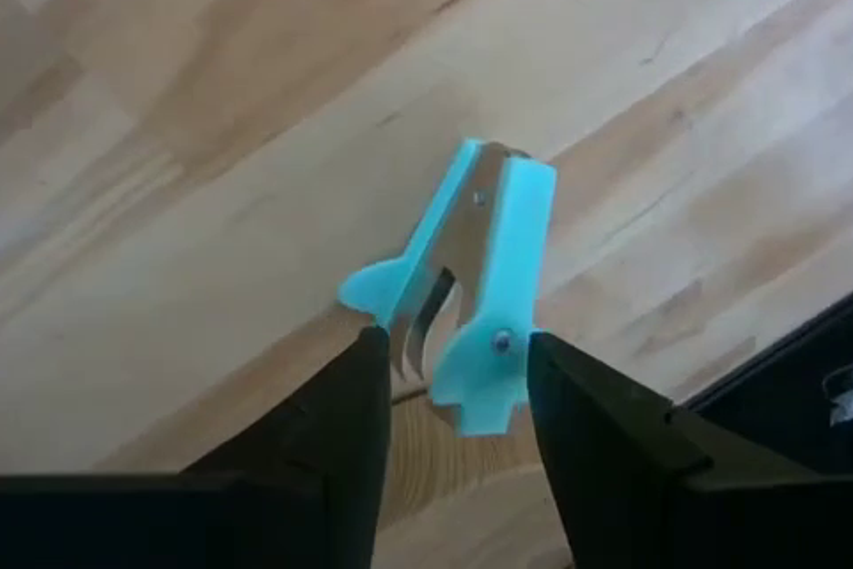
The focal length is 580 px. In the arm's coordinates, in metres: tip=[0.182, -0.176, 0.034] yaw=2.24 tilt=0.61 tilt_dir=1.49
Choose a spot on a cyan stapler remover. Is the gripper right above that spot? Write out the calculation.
Cyan stapler remover: at (461, 293)
Spot straight below the gripper: (462, 355)
Offset right in the image ≈ 0.003 m
Offset up in the image ≈ 0.010 m
Image right, in the arm's axes = (cos(yaw), sin(yaw)) = (cos(2.24), sin(2.24)) = (-0.620, 0.784)
Image up, in the arm's axes = (-sin(yaw), cos(yaw)) = (-0.784, -0.620)
Move = offset right · image right + offset up · image up = 0.003 · (-0.620, 0.784) + 0.010 · (-0.784, -0.620) = (-0.010, -0.004) m
New position = tip + move = (0.182, -0.176) + (-0.010, -0.004) = (0.172, -0.180) m
Length of the move = √((-0.010)² + (-0.004)²) = 0.011 m
Lined up (within 0.02 m)? 0.011 < 0.02, so yes
